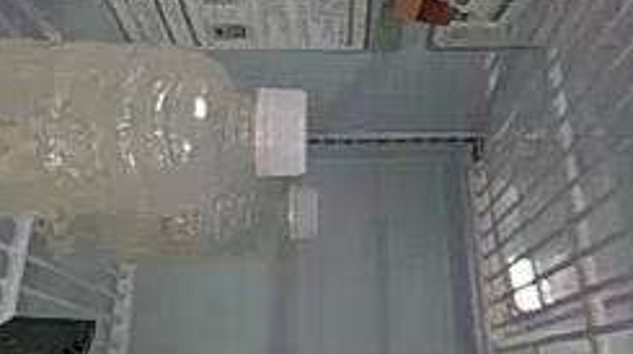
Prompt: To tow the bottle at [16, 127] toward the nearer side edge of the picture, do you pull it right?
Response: No

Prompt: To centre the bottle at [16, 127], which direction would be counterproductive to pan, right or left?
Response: Right

